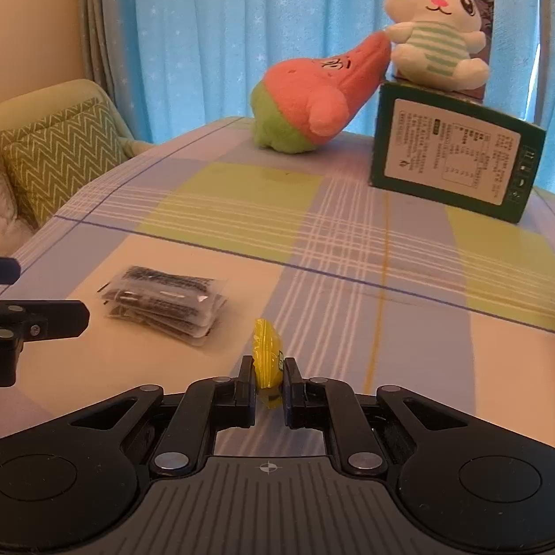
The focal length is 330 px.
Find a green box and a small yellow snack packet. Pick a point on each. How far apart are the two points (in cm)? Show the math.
Green box: pixel (441, 146), depth: about 30.3 cm
Small yellow snack packet: pixel (267, 354), depth: about 12.4 cm
Gap across the image: about 26.0 cm
Depth gap = 30.3 - 12.4 = 17.9 cm
Total distance = sqrt(gap across the image^2 + depth gap^2) = sqrt(26.0^2 + 17.9^2) = 31.6 cm
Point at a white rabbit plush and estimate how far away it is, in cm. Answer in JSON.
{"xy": [436, 33], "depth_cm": 24.8}
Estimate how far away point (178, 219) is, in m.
0.30
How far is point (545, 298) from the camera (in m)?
0.22
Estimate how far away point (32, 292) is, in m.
0.23
